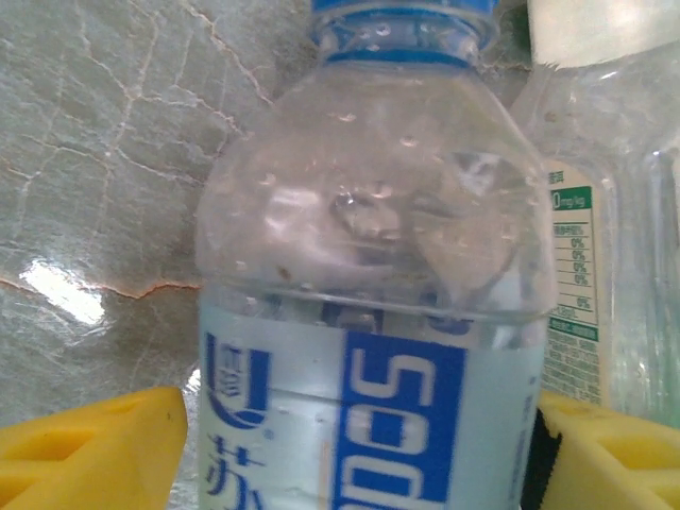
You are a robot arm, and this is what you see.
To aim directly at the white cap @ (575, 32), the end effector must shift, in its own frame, up.
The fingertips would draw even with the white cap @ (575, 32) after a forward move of 6.4 centimeters.
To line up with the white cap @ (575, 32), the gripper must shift right.
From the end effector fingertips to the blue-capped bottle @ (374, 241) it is 4.4 centimeters.
